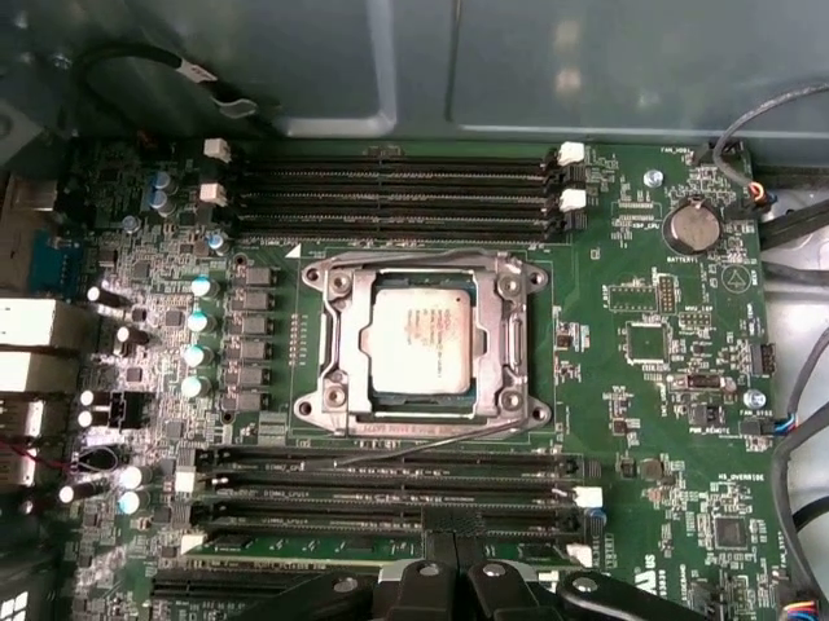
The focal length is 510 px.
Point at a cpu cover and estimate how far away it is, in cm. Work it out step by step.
Position in the image: (338, 343)
Edges: (421, 254), (421, 437)
Size in pixels = 437 - 254 = 183 px
True size: about 7.5 cm
Distance from the camera = focal length * true size / size in pixels = 510 * 7.5 / 183 = 20.9 cm
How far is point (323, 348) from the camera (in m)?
0.208
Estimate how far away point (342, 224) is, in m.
0.219
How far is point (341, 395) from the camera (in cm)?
20.2
